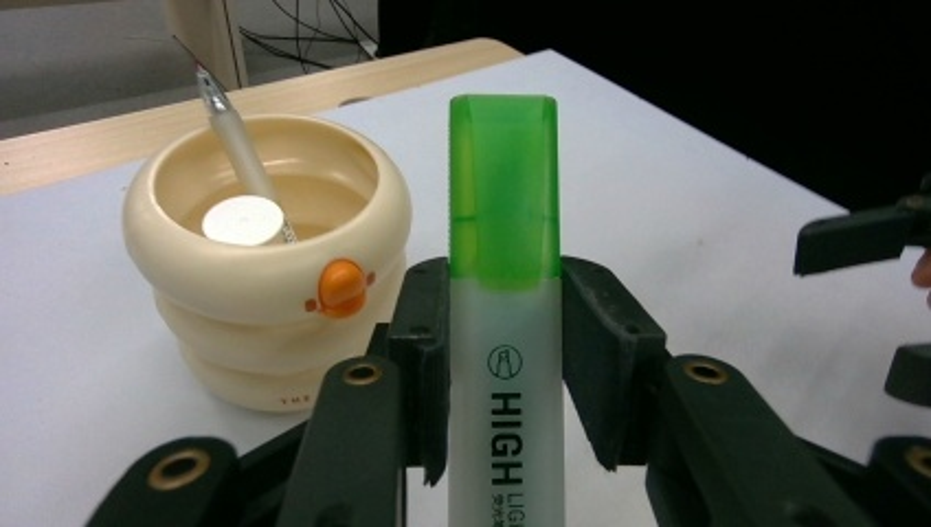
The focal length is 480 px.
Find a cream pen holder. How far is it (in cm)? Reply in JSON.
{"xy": [273, 310], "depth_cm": 15.6}
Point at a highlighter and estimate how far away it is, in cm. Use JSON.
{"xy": [506, 290], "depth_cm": 8.4}
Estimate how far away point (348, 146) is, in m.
0.206
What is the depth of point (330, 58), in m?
1.869
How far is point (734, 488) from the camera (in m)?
0.049
